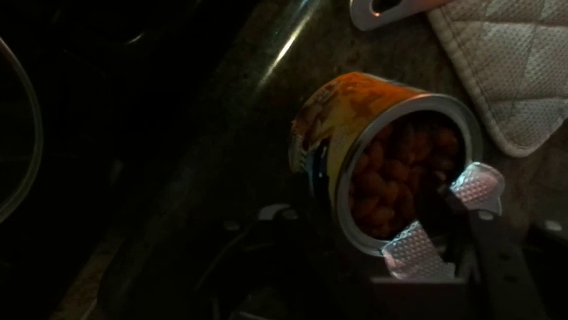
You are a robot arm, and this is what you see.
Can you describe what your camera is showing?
In dim light, an opened can of what look like reddish beans is near my silvery gripper fingertips on a dark counter, with a pale quilted pad and part of a metal utensil nearby.
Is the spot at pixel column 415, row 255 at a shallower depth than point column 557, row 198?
Yes
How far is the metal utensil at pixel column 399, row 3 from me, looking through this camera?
Roughly 20.1 cm
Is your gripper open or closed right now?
My gripper is open, with its two fingertips apart.
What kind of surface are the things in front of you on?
They are on a dark, speckled countertop.
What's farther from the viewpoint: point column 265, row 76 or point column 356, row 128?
Point column 265, row 76
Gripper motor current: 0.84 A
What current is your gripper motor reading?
My gripper motor current reads 0.84 A.
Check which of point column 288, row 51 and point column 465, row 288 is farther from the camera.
Point column 288, row 51
